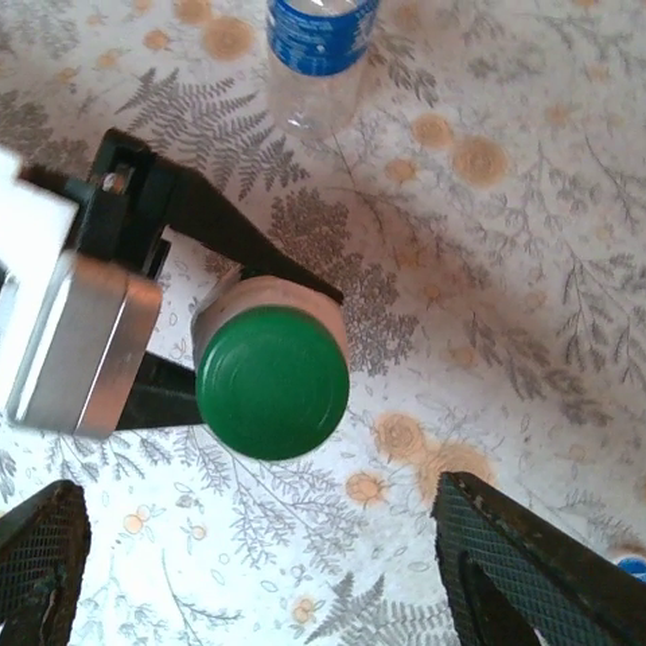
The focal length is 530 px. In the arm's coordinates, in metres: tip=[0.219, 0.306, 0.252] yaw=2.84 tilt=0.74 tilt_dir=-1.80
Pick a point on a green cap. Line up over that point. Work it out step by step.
Green cap: pixel (272, 382)
Spot straight below the gripper: (284, 480)
Offset right in the image: about 0.002 m
Offset up in the image: about 0.027 m
Image right, in the arm's axes = (cos(yaw), sin(yaw)) = (cos(2.84), sin(2.84)) = (-0.955, 0.297)
Image up, in the arm's axes = (-sin(yaw), cos(yaw)) = (-0.297, -0.955)
Move = offset right * image right + offset up * image up = 0.002 * (-0.955, 0.297) + 0.027 * (-0.297, -0.955) = (-0.010, -0.025) m
Goal = tip + move = (0.219, 0.306) + (-0.010, -0.025) = (0.209, 0.281) m
Length of the move = sqrt((-0.010)^2 + (-0.025)^2) = 0.027 m
Already lined up (within 0.02 m)? 0.027 >= 0.02, so no
